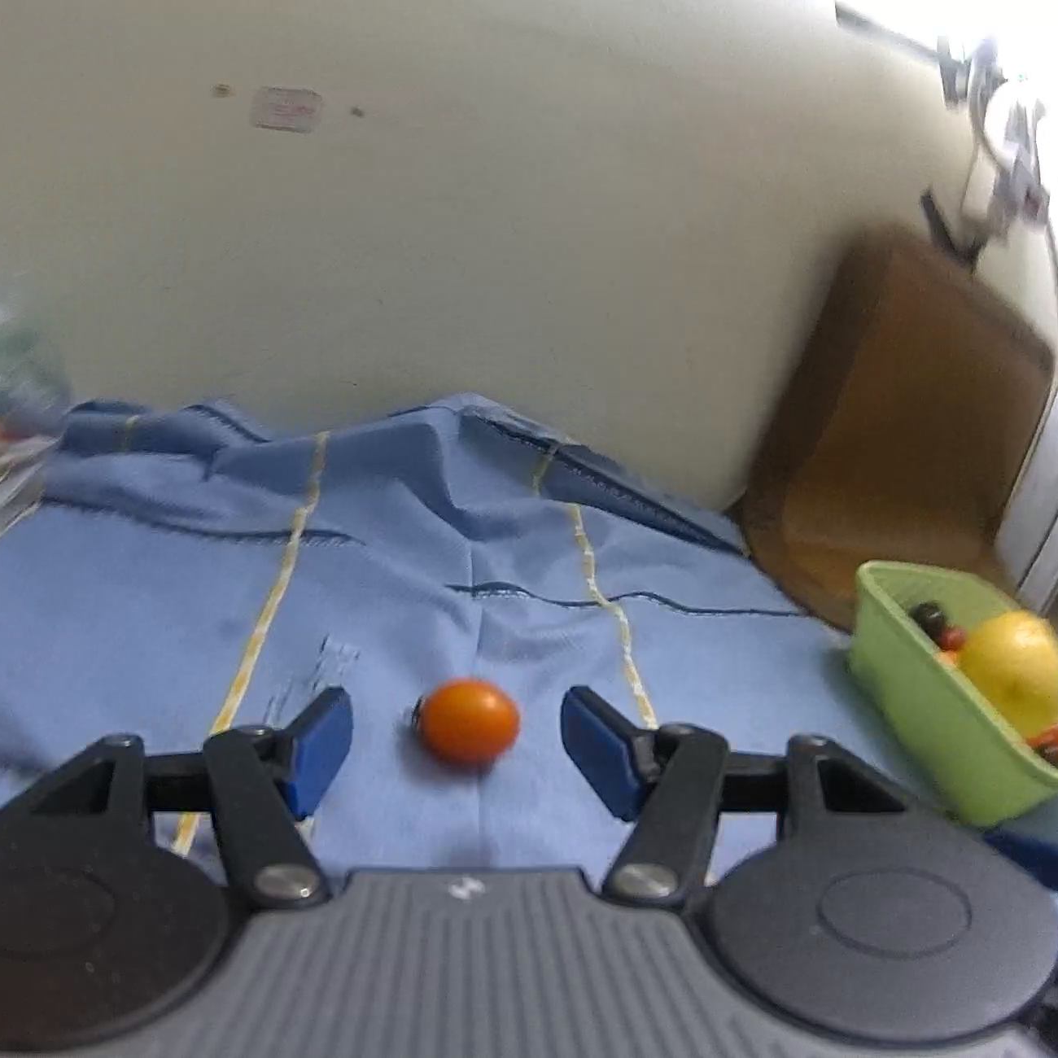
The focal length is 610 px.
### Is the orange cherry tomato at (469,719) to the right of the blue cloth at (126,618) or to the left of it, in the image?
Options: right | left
right

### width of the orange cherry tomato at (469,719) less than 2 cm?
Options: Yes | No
No

